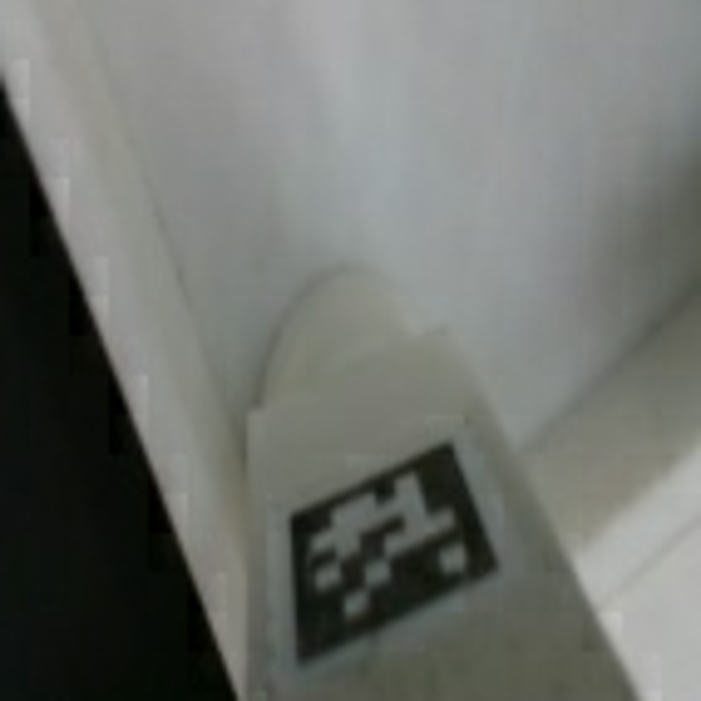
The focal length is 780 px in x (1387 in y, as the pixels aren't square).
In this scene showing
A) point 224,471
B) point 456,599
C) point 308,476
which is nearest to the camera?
point 456,599

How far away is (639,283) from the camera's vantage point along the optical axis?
144mm

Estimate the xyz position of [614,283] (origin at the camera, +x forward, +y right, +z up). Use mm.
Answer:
(143, 48, 7)

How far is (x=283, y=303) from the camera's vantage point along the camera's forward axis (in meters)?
0.137

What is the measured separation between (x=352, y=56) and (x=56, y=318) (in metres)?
0.056

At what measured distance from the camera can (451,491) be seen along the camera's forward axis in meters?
0.085

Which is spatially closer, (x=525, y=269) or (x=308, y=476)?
(x=308, y=476)

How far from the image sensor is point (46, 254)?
13.0 cm

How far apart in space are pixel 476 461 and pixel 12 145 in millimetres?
83

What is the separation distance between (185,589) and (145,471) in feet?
0.048

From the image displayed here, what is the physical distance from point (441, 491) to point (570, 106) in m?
0.068

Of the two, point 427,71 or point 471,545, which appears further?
point 427,71

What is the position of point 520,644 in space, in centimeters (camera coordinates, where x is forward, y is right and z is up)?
(6.6, 1.5, -1.4)

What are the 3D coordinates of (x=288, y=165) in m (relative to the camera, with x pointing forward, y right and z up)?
(0.133, -0.011, 0.018)

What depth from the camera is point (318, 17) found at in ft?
0.425

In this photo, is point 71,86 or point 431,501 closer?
point 431,501

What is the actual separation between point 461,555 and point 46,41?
6.7cm

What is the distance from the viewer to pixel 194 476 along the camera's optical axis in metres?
0.111

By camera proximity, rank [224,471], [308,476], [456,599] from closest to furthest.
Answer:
[456,599]
[308,476]
[224,471]

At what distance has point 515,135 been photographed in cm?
13.7

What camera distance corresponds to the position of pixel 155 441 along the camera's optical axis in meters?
0.108

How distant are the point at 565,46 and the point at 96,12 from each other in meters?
0.078

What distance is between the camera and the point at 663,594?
5.02 inches
